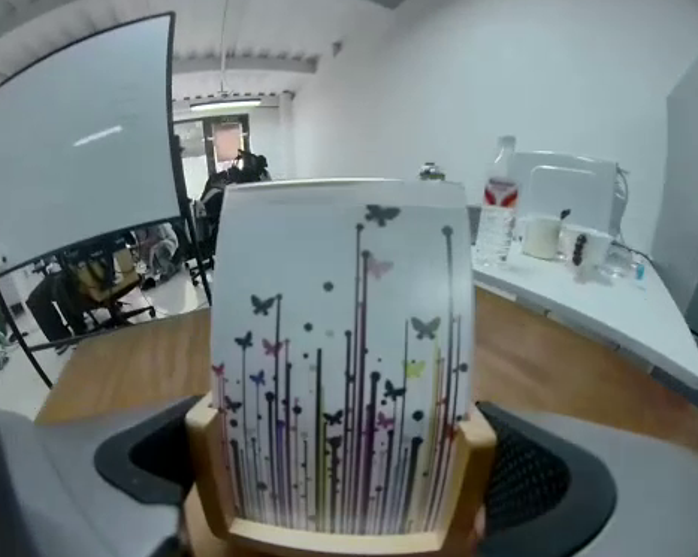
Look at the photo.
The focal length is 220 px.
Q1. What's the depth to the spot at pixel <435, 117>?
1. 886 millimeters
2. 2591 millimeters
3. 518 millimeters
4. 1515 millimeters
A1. 4.

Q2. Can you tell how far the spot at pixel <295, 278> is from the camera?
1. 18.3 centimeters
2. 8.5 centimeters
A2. 2.

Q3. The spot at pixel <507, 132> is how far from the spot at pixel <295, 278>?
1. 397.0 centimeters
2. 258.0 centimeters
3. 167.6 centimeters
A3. 3.

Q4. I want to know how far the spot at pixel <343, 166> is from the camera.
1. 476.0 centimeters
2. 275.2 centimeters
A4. 2.

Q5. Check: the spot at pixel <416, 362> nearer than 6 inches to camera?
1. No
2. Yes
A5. 2.

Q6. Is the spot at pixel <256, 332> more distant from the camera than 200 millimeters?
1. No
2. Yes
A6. 1.

